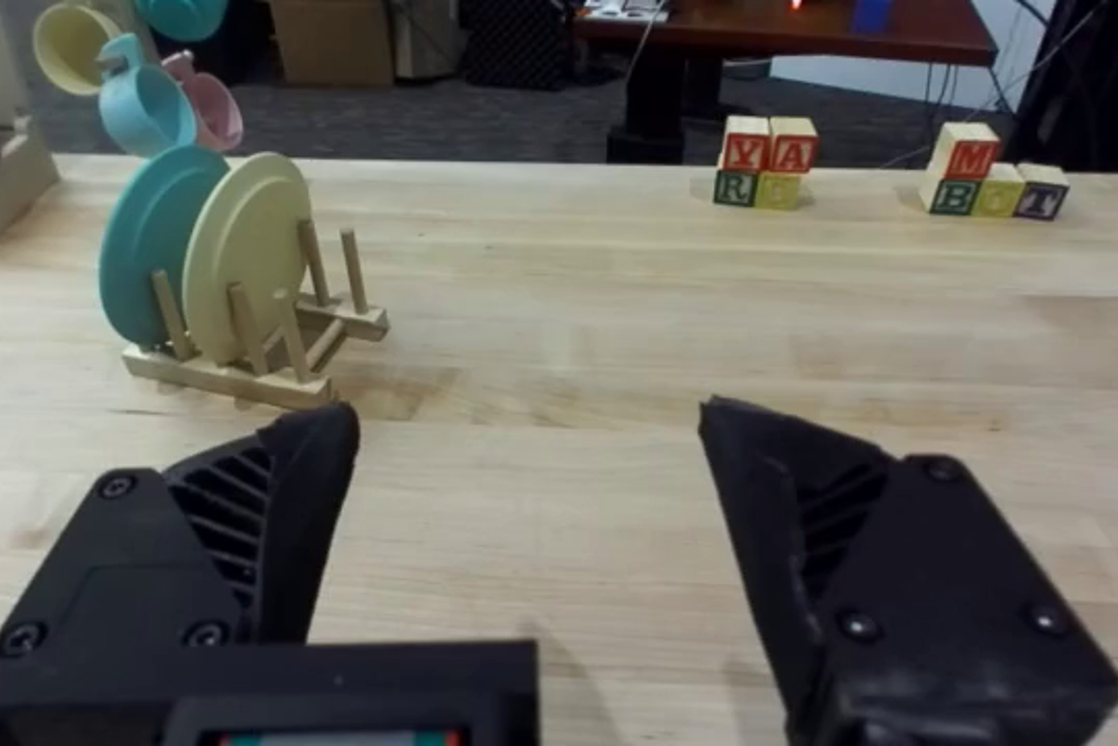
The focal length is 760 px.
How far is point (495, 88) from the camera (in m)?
3.074
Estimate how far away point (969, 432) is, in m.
0.397
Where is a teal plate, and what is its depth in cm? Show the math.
Position in the image: (145, 245)
Edges: (120, 333), (186, 146)
Size in the image = √((186 - 120)² + (333 - 146)²) = 198 px
Real size ≈ 10.3 cm
Distance from the camera = focal length × real size / size in the image = 760 × 10.3 / 198 = 39.5 cm
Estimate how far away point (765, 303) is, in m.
0.487
